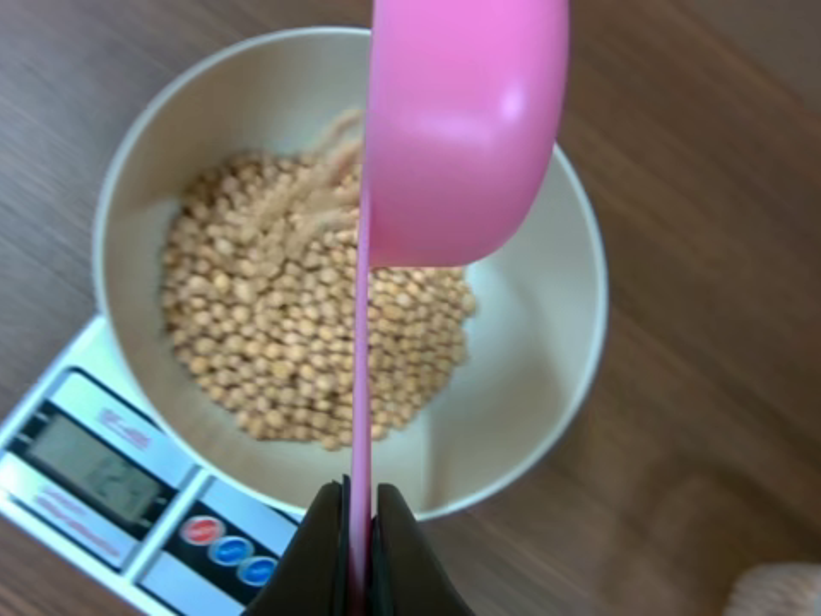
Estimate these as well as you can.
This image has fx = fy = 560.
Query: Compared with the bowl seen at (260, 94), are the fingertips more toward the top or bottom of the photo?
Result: The fingertips are nearer the bottom of the photo than the bowl seen at (260, 94).
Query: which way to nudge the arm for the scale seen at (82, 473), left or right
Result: Left for the scale seen at (82, 473).
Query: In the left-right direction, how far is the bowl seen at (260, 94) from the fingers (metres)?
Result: I'd say 0.038 metres to the left.
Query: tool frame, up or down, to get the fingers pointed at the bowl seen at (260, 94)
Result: It's up in the gripper's frame.
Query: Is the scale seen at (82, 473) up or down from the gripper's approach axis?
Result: You'd move down.
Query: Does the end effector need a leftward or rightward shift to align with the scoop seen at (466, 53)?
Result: Easy: right.
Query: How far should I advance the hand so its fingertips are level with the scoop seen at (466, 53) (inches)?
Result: Close to 1.2 inches.
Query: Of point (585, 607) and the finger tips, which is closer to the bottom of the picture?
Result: Point (585, 607) is closer to the bottom edge than the finger tips.
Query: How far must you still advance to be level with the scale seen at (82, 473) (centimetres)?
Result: Looks like 10.2 centimetres.
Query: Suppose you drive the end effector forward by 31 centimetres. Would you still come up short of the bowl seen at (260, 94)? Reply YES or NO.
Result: NO.
